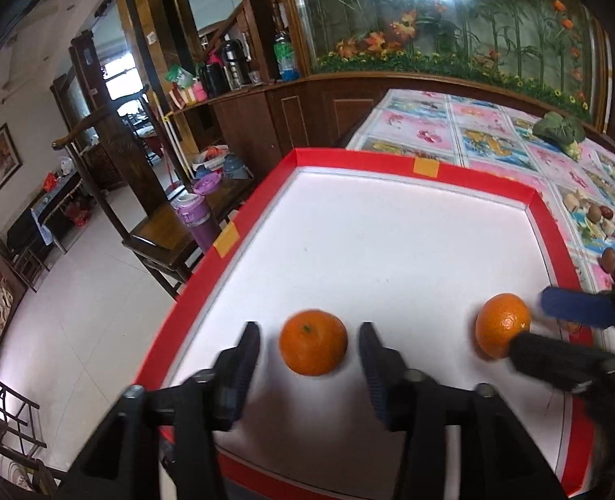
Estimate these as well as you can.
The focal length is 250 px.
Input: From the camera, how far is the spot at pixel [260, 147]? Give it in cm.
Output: About 148.6 cm.
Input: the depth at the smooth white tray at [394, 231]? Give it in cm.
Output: About 18.6 cm.
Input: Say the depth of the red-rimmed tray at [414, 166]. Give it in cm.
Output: About 21.8 cm.
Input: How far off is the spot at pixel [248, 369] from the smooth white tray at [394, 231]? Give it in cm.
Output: About 14.4 cm.
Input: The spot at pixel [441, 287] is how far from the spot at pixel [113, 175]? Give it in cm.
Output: About 404.0 cm.
